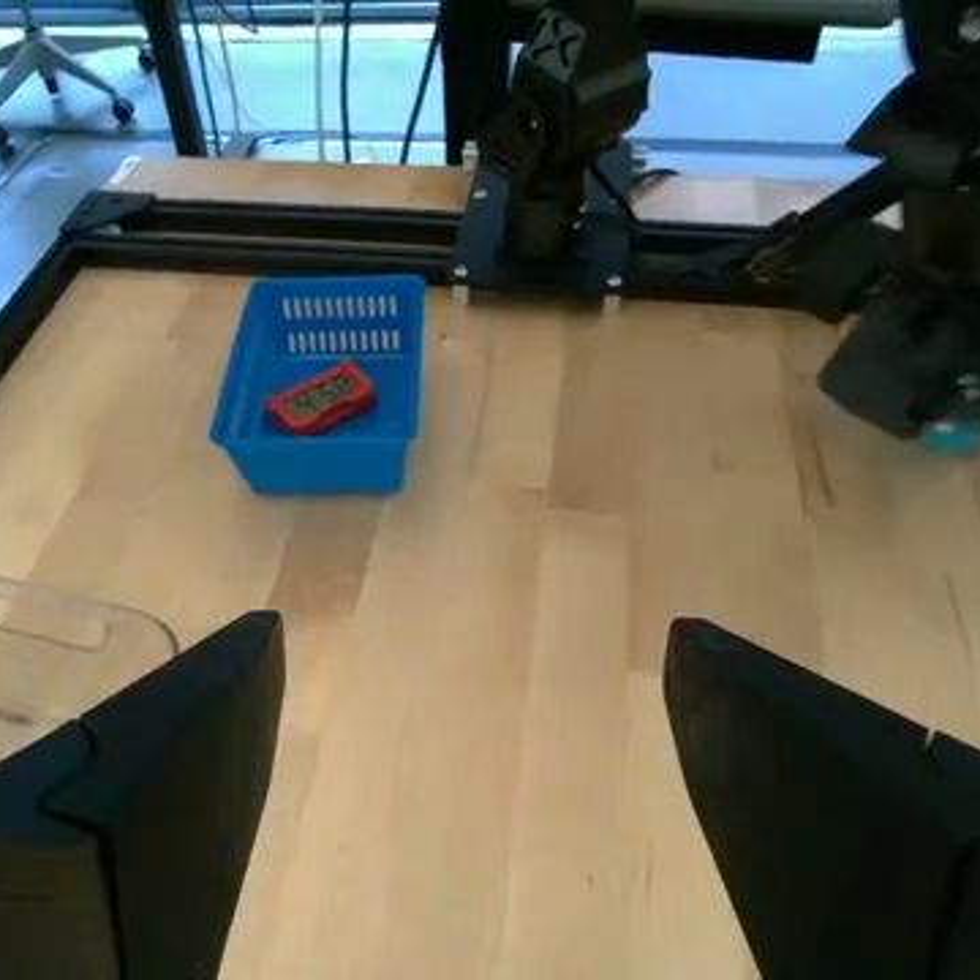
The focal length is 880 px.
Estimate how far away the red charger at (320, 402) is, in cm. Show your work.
True size ≈ 6.5 cm
Edges: (277, 423), (368, 379)
Size in pixels = √((368 - 277)² + (423 - 379)²) = 101 px
Depth = focal length × true size / size in pixels = 880 × 6.5 / 101 = 56.6 cm
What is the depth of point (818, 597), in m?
0.452
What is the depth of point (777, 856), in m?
0.080
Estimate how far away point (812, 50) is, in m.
0.820
